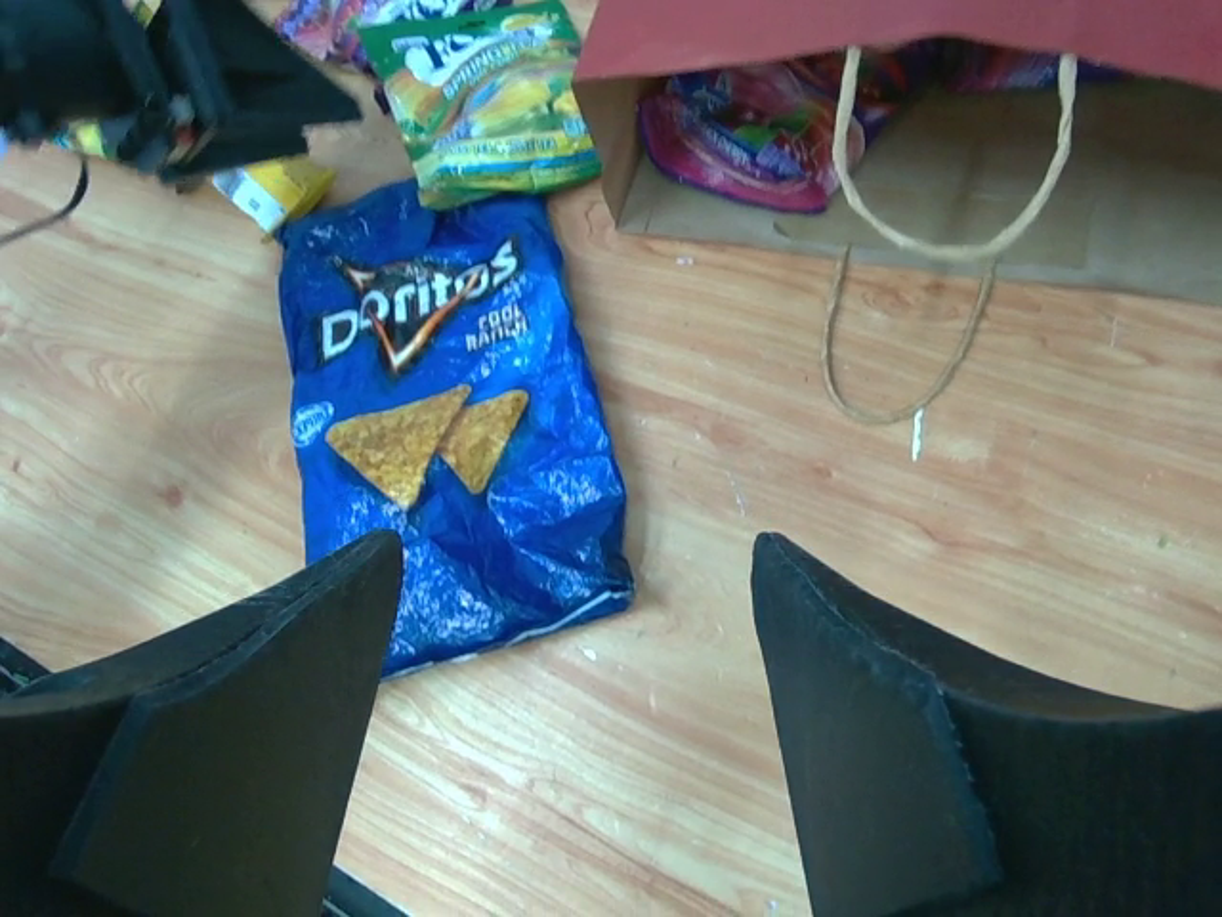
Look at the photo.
How far off is the green packet near (482, 100) from whoever took this picture, in cm? A rough figure will do.
44 centimetres
need width of the blue chip bag near (472, 449)
Use cm. A rough figure will do.
16 centimetres
Along the viewing direction, how far away is the blue chip bag near (472, 449), in cm? A rough figure will do.
37 centimetres
